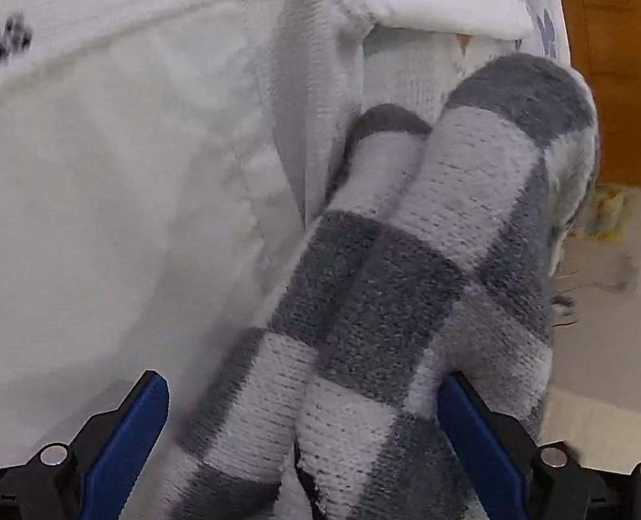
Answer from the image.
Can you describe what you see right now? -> My two blue-padded gripper fingers are near a soft grey and white checkered cloth item lying beside white fabric, with a brown surface at the upper right.
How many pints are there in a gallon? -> 8 pints
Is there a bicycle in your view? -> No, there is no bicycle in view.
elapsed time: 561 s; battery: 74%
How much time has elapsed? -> 561 seconds
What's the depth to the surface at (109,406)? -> 130 mm
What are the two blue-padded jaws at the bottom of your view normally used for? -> Gripping and picking things up
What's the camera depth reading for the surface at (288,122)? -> 164 mm
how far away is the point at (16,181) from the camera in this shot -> 90 mm
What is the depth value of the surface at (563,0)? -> 651 mm
